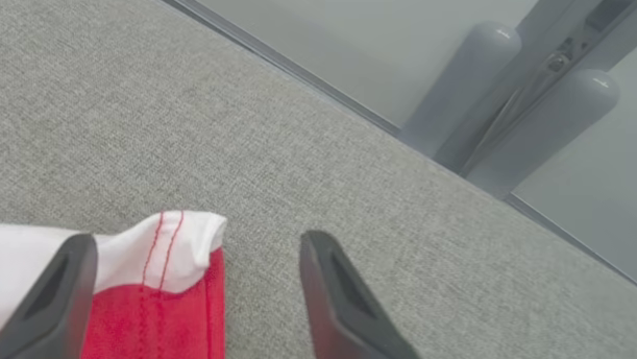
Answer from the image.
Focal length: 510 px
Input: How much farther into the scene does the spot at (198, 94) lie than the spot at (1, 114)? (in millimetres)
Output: 38 millimetres
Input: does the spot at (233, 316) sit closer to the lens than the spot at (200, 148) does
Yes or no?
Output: yes
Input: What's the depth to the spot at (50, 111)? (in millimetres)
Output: 187 millimetres
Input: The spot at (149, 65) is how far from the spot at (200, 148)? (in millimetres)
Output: 46 millimetres
